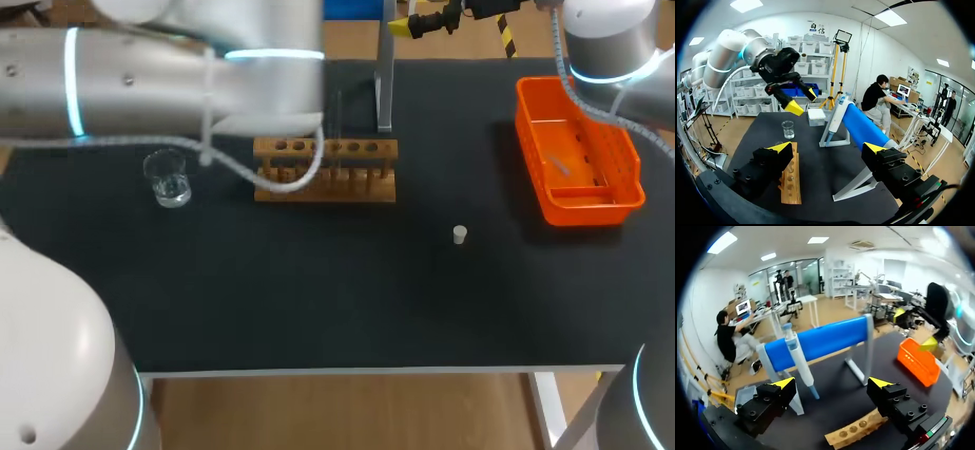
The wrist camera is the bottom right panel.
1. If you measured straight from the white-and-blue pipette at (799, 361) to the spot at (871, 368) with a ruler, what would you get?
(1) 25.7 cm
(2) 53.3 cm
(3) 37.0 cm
(3) 37.0 cm
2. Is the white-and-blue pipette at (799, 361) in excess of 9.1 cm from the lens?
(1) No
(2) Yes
(2) Yes
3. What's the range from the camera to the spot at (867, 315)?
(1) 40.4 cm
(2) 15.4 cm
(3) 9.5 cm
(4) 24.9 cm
(4) 24.9 cm
